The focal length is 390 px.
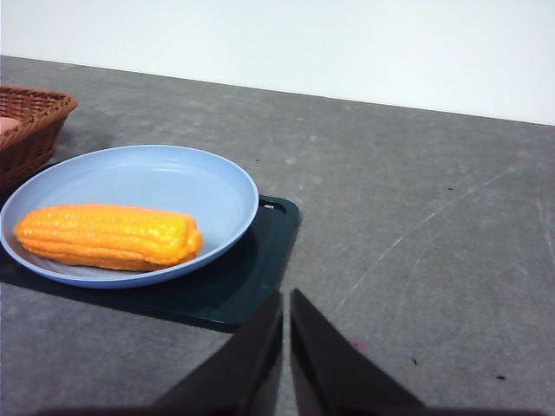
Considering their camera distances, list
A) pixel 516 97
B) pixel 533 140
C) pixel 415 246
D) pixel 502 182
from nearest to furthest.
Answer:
pixel 415 246, pixel 502 182, pixel 533 140, pixel 516 97

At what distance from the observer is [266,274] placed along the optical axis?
0.298 metres

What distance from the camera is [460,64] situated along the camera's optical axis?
62.2 centimetres

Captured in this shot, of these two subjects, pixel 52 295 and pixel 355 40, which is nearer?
pixel 52 295

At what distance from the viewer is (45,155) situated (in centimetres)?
42.0

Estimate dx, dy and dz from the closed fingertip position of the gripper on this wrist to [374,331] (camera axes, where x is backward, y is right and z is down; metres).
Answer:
(-0.142, 0.060, 0.055)

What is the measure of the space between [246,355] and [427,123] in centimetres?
61.1

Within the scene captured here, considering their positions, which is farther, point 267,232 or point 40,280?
point 267,232

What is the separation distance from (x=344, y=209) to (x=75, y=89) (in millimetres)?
507

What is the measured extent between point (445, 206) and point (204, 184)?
0.816ft

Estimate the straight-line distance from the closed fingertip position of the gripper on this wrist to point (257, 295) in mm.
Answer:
161

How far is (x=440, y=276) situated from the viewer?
1.037ft

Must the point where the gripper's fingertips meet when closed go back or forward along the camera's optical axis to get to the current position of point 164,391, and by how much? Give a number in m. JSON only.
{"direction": "forward", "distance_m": 0.097}

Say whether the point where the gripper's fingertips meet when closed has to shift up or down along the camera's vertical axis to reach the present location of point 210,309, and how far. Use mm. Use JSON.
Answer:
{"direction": "down", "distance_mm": 40}

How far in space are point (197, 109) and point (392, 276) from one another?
41.8 cm

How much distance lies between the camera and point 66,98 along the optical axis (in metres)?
0.417

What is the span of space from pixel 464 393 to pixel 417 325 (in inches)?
2.03

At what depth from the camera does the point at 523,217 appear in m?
0.399

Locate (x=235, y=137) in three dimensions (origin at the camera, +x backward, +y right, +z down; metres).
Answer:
(-0.521, -0.065, -0.093)

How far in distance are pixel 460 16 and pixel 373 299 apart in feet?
1.653

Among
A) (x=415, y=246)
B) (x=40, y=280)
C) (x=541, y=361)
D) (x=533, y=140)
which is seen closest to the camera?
(x=541, y=361)

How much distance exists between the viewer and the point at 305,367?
0.086 metres

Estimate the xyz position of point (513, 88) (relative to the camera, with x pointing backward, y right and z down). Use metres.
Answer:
(-0.625, 0.365, -0.188)

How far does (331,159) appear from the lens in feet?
1.589

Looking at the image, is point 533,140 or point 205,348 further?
point 533,140

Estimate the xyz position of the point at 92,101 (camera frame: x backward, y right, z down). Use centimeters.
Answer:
(-59.6, -29.1, -15.9)

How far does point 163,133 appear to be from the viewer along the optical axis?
516 millimetres
